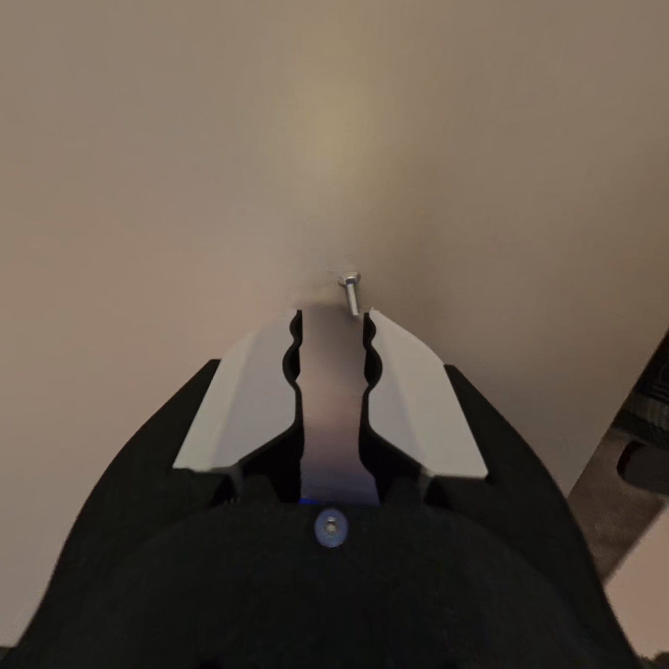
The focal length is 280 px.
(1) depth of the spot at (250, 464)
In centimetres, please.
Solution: 6.4 cm.
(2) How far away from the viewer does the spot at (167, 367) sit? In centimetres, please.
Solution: 22.3 cm.
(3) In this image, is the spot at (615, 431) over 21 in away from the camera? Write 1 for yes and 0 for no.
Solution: 1
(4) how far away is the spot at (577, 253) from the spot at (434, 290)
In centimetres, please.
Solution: 10.5 cm.
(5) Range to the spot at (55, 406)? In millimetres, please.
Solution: 231 mm.
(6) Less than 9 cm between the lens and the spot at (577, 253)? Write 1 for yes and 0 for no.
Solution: 0
